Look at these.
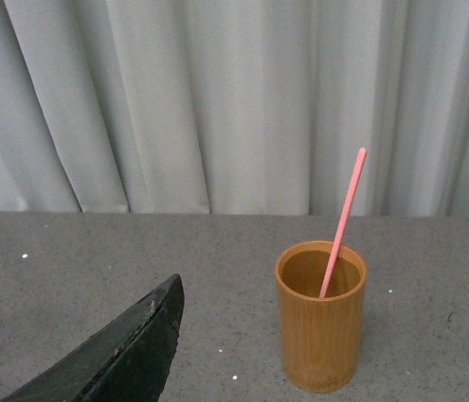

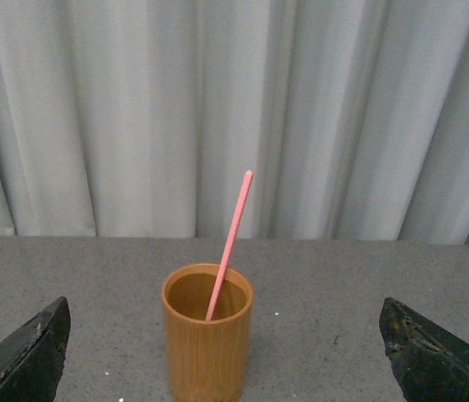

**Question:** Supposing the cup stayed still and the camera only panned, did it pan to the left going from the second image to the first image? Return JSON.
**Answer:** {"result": "yes"}

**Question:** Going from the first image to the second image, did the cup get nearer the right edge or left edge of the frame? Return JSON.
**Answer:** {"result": "left edge"}

